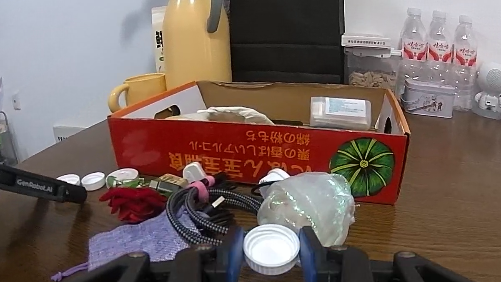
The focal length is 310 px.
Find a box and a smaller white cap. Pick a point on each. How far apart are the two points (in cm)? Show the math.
Box: at (153, 144), depth ≈ 32.5 cm
Smaller white cap: at (271, 248), depth ≈ 12.4 cm
Difference in the image plane ≈ 14.1 cm
Depth difference = 32.5 - 12.4 = 20.1 cm
Distance = √(difference in the image plane² + depth difference²) = √(14.1² + 20.1²) = 24.6 cm
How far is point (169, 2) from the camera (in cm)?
54.5
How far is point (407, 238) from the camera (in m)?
0.235
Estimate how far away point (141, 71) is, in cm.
91.2
